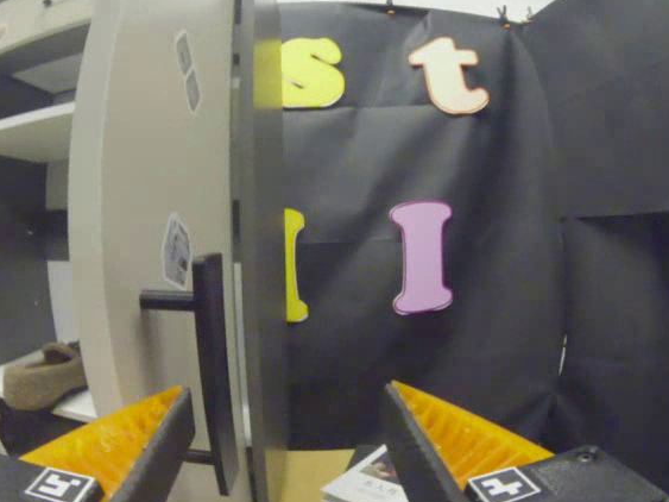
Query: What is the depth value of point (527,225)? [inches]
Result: 33.9 in or so.
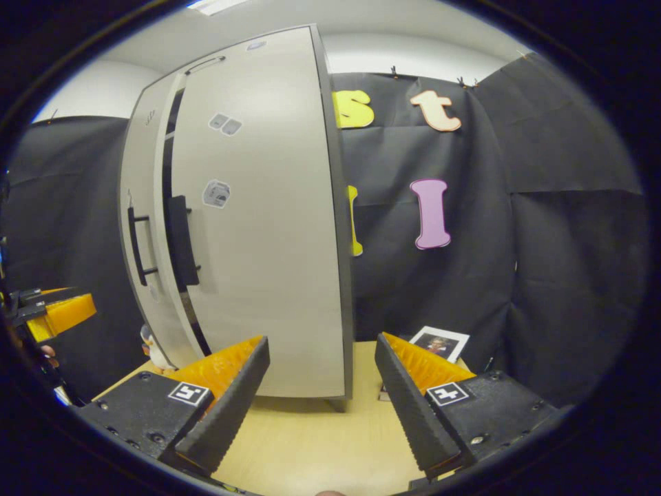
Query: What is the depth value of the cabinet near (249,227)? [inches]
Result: 12.1 in or so.
